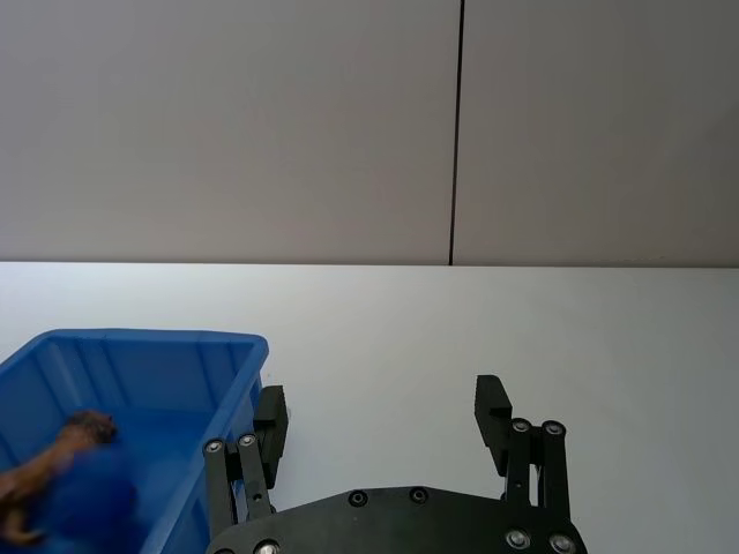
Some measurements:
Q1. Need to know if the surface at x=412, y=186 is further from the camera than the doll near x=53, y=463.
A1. Yes.

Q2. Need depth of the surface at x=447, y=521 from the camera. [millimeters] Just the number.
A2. 112

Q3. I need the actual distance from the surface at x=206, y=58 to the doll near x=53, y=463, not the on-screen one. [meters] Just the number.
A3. 0.404

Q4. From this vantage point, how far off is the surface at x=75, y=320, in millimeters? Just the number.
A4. 487

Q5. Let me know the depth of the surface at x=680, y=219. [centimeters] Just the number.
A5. 51.1

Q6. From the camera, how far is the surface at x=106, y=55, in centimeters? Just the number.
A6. 48.8

